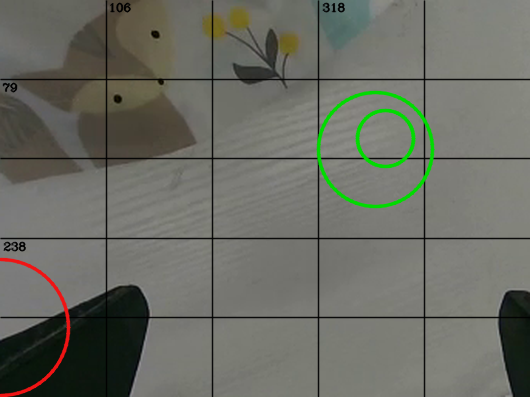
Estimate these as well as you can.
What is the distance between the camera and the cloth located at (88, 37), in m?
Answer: About 0.206 metres from the camera.
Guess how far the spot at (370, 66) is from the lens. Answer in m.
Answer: That's 0.221 metres.
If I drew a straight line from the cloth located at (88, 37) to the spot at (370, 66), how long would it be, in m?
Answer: About 0.096 metres, straight-line.
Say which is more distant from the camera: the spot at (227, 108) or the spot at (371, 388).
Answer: The spot at (371, 388) is further.
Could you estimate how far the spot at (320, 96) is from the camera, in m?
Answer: The spot at (320, 96) sits about 0.223 metres away.
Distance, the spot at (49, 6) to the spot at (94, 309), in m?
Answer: About 0.115 metres, straight-line.
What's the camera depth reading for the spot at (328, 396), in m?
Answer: Maybe 0.279 metres.
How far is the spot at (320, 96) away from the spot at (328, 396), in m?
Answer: About 0.142 metres apart.
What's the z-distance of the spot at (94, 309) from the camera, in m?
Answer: Maybe 0.129 metres.
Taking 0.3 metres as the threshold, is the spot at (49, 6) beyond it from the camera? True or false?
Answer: false
